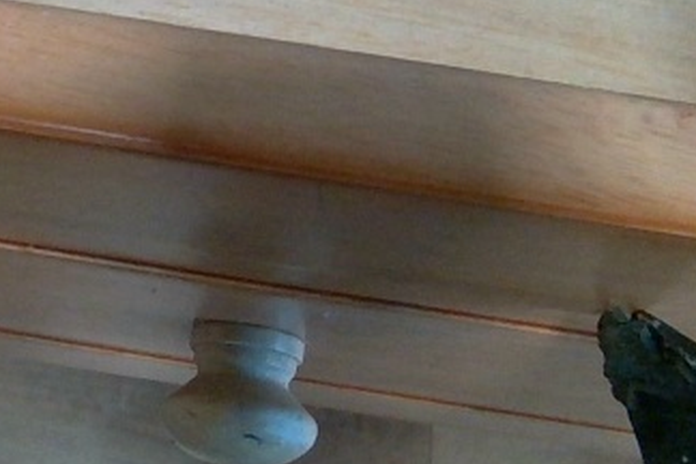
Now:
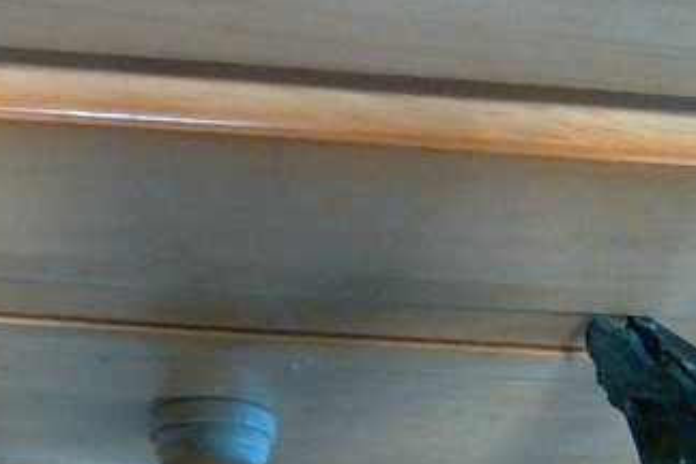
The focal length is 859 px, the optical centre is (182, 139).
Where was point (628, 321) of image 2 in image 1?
on the gripper
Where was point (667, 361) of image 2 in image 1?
on the gripper
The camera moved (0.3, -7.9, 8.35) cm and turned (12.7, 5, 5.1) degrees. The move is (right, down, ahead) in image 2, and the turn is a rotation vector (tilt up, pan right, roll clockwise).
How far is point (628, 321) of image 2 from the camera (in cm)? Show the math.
Same point in image 1: it moves with the camera, so can't triangulate
Depth ≈ 9.5 cm
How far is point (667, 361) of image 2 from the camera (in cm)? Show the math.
Same point in image 1: it moves with the camera, so can't triangulate
Depth ≈ 8.6 cm
